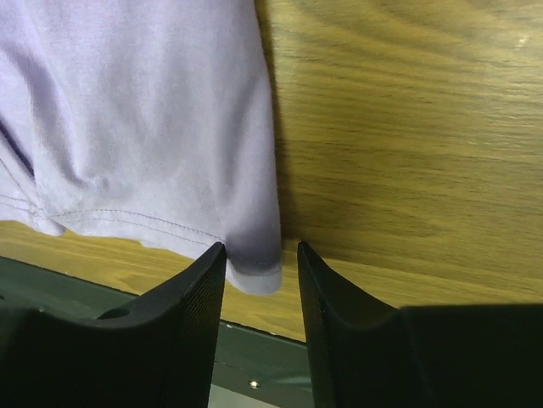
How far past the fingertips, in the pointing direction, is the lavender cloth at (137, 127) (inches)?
1.0

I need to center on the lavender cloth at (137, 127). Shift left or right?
left

